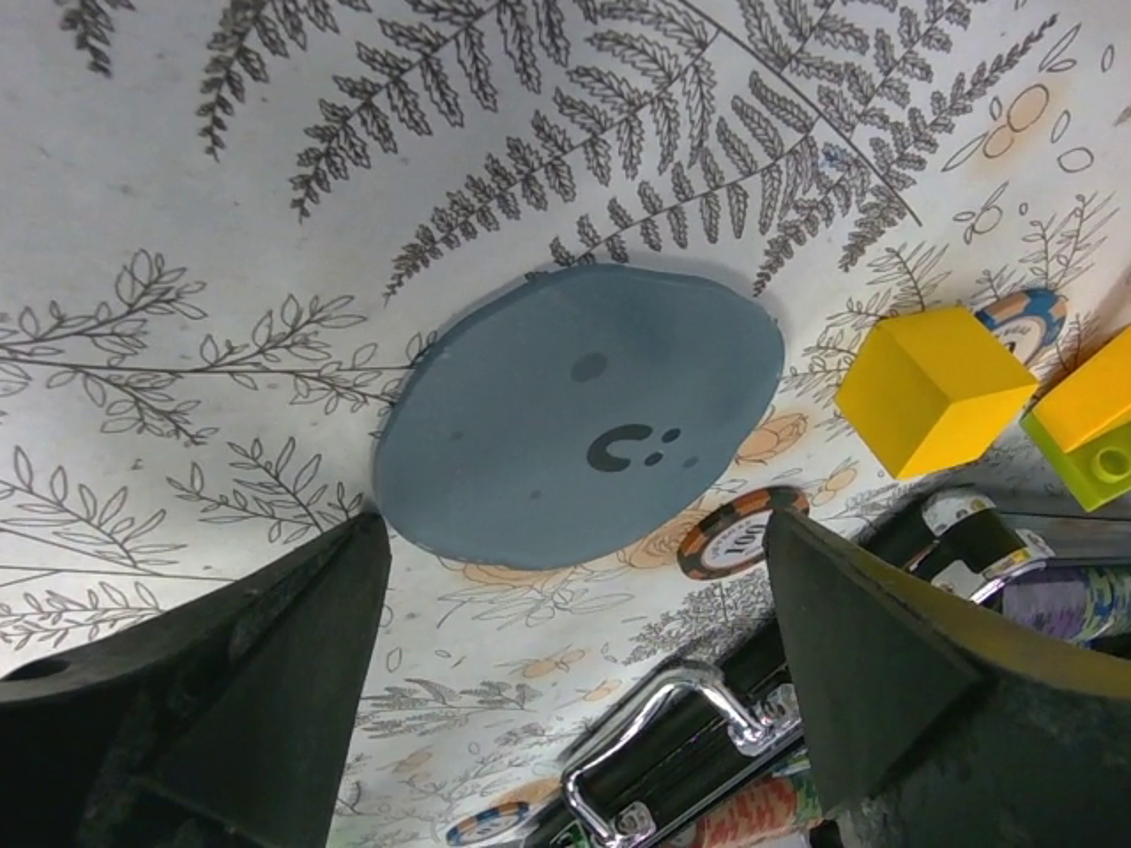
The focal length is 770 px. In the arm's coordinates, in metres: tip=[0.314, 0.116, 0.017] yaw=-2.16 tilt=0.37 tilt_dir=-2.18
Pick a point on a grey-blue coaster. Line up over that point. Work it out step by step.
Grey-blue coaster: at (584, 416)
Going straight down, the gripper lands at: (552, 475)
Error right in the picture ≈ 0.006 m
Error up in the picture ≈ 0.016 m
Picture right, in the arm's axes = (cos(yaw), sin(yaw)) = (cos(-2.16), sin(-2.16)) = (-0.556, -0.831)
Picture up, in the arm's axes = (-sin(yaw), cos(yaw)) = (0.831, -0.556)
Move = error right * picture right + error up * picture up = 0.006 * (-0.556, -0.831) + 0.016 * (0.831, -0.556) = (0.010, -0.014) m
New position = tip + move = (0.314, 0.116) + (0.010, -0.014) = (0.324, 0.102) m
Distance to move = sqrt(0.010^2 + (-0.014)^2) = 0.017 m
Lined up before the move (within 0.02 m)? 0.017 < 0.02, so yes
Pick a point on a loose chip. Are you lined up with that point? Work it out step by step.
Loose chip: at (734, 534)
Going straight down, the gripper lands at: (552, 475)
Error right in the picture ≈ 0.050 m
Error up in the picture ≈ -0.052 m
Picture right, in the arm's axes = (cos(yaw), sin(yaw)) = (cos(-2.16), sin(-2.16)) = (-0.556, -0.831)
Picture up, in the arm's axes = (-sin(yaw), cos(yaw)) = (0.831, -0.556)
Move = error right * picture right + error up * picture up = 0.050 * (-0.556, -0.831) + (-0.052) * (0.831, -0.556) = (-0.071, -0.013) m
New position = tip + move = (0.314, 0.116) + (-0.071, -0.013) = (0.243, 0.103) m
Distance to move = sqrt((-0.071)^2 + (-0.013)^2) = 0.072 m
Lined up (within 0.02 m)? 0.072 >= 0.02, so no
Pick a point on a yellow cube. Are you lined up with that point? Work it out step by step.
Yellow cube: at (933, 389)
Going straight down, the gripper lands at: (552, 475)
Error right in the picture ≈ 0.074 m
Error up in the picture ≈ 0.016 m
Picture right, in the arm's axes = (cos(yaw), sin(yaw)) = (cos(-2.16), sin(-2.16)) = (-0.556, -0.831)
Picture up, in the arm's axes = (-sin(yaw), cos(yaw)) = (0.831, -0.556)
Move = error right * picture right + error up * picture up = 0.074 * (-0.556, -0.831) + 0.016 * (0.831, -0.556) = (-0.028, -0.070) m
New position = tip + move = (0.314, 0.116) + (-0.028, -0.070) = (0.286, 0.046) m
Distance to move = sqrt((-0.028)^2 + (-0.070)^2) = 0.075 m
Lined up (within 0.02 m)? 0.075 >= 0.02, so no
